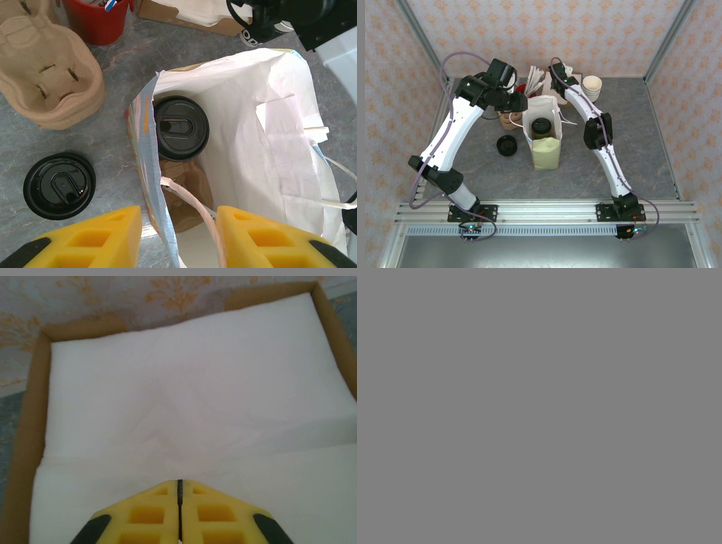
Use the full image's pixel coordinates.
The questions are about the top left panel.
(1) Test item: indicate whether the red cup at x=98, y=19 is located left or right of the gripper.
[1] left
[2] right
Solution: 1
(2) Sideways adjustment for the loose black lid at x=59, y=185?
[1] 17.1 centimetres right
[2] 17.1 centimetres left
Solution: 2
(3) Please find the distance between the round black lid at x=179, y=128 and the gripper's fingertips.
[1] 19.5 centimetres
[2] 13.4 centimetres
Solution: 1
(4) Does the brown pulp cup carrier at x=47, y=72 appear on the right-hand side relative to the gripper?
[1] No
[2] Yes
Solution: 1
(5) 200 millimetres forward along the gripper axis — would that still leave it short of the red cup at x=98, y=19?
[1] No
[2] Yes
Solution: 2
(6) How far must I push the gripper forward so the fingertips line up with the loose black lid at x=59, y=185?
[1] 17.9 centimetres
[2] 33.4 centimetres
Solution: 1
